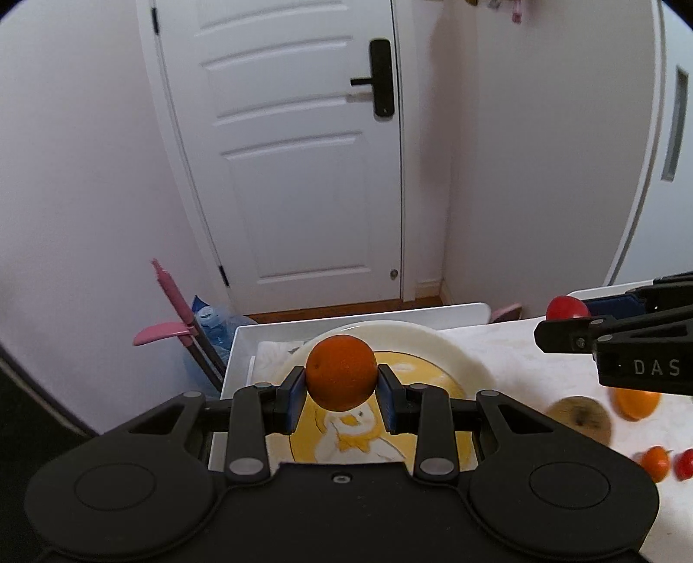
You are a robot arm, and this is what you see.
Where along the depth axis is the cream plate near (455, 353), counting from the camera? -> Approximately 28.8cm.
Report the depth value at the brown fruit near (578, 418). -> Depth: 18.6cm.
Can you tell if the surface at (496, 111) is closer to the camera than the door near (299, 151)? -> yes
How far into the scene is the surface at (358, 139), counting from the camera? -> 99.9cm.
